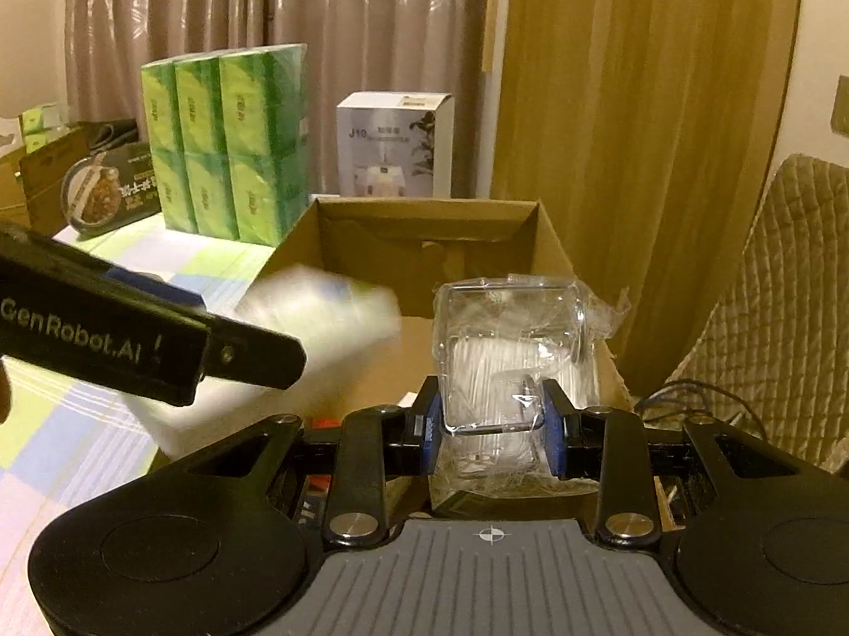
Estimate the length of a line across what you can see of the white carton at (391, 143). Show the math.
Real size ~ 15.2 cm
Opposite edges: (337, 143), (452, 145)
Size in pixels = sqrt((452 - 337)**2 + (145 - 143)**2) = 115 px
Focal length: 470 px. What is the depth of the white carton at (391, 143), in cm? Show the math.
Depth = focal length * real size / size in pixels = 470 * 15.2 / 115 = 62.1 cm
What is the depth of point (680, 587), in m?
0.04
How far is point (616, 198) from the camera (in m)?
0.77
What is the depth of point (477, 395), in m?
0.14
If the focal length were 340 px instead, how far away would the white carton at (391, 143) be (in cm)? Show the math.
Depth = focal length * real size / size in pixels = 340 * 15.2 / 115 = 44.9 cm
